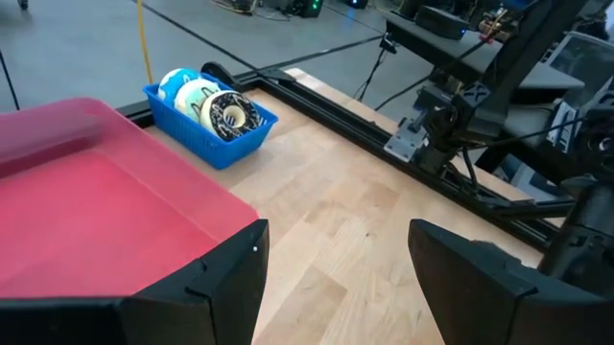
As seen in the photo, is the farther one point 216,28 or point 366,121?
point 216,28

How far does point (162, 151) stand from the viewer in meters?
0.32

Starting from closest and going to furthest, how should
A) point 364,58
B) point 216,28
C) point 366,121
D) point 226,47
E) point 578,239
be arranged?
point 578,239 < point 366,121 < point 226,47 < point 216,28 < point 364,58

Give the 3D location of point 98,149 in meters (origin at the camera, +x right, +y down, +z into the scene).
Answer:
(-0.253, -0.033, 0.370)

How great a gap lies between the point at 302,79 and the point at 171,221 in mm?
488

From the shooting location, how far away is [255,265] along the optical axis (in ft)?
0.29

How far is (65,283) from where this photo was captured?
0.26 meters

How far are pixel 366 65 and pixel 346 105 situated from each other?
317.9 centimetres

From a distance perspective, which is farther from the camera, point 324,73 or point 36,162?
point 324,73

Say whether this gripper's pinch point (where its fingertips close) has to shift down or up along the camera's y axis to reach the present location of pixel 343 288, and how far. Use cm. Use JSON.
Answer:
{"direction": "down", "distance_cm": 10.2}

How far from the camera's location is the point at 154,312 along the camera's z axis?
0.140 feet

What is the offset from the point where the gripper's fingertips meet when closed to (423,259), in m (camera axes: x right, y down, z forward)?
(0.025, 0.006, -0.014)

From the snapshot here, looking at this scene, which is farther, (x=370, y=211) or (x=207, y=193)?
(x=370, y=211)

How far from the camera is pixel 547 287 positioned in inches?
2.42

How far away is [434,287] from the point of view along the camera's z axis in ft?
0.29

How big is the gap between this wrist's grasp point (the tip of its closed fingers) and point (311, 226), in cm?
28.3

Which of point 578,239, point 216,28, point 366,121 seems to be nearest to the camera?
point 578,239

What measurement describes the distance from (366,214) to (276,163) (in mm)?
150

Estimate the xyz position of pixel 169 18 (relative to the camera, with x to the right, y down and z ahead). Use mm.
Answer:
(-1368, -1544, 3009)

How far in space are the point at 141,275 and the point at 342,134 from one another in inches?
15.94

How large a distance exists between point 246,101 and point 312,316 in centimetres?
29.0

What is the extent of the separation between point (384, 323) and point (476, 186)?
33.0 centimetres

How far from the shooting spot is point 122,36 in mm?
2438

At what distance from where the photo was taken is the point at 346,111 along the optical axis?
629mm

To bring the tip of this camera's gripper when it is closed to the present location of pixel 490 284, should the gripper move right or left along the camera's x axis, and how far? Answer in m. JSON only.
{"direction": "right", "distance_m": 0.029}

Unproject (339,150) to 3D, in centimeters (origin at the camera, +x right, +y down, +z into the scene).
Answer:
(5.1, -4.5, 54.0)

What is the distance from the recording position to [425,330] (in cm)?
32.6
